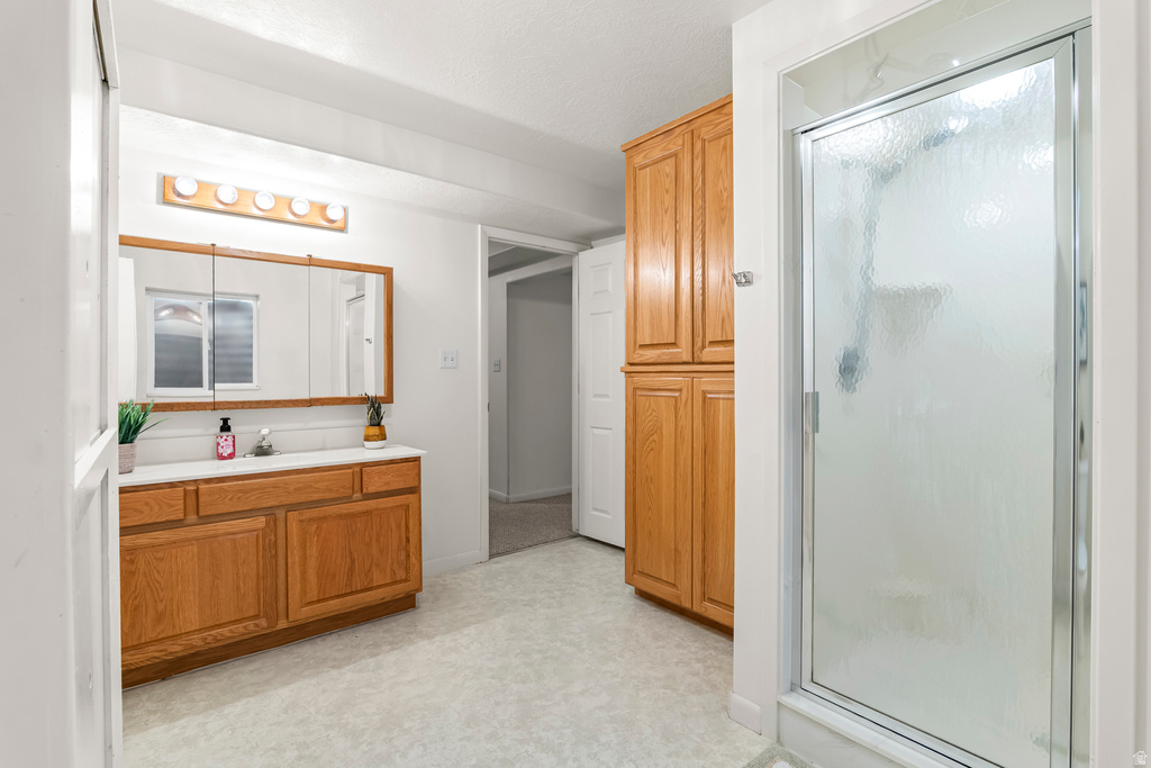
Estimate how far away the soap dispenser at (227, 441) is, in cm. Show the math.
Opposite edges: (226, 417), (226, 459)
True span ≈ 19.0 cm
Apparent span = 459 − 417 = 42 px
Focal length ≈ 510 px
Distance from the camera = focal length × true span / apparent span = 510 × 19.0 / 42 = 230.7 cm
